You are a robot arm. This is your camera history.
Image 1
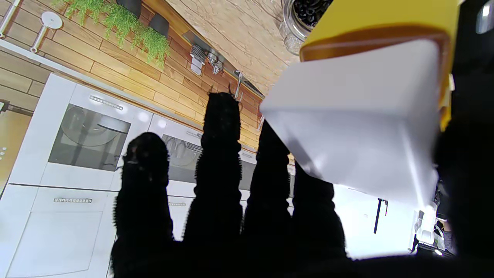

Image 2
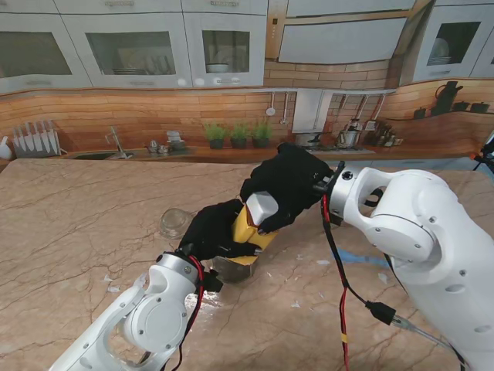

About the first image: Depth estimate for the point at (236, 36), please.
50.4 cm.
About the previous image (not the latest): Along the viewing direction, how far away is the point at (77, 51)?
42.6 cm.
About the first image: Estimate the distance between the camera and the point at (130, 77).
51.2 cm.
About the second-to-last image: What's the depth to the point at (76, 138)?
43.2 cm.
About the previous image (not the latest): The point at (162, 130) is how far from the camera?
58.6 cm.
